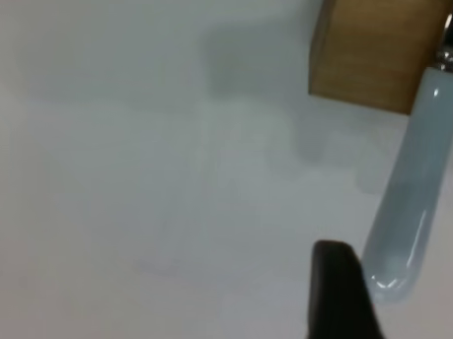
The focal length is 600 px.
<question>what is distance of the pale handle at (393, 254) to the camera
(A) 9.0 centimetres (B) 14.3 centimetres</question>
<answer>B</answer>
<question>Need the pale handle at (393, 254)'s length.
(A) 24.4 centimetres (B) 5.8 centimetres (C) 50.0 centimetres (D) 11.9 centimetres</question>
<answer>B</answer>
